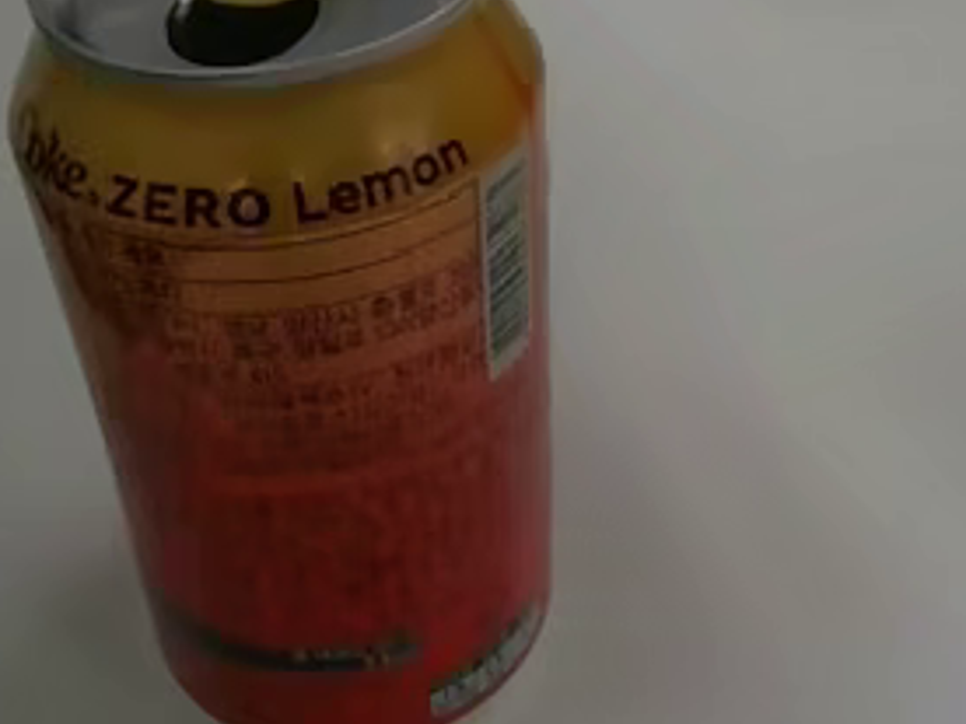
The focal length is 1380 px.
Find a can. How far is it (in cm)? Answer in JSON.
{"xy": [288, 201], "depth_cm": 14.8}
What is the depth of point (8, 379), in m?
0.282
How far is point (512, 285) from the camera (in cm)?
17.4
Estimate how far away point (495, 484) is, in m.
0.191
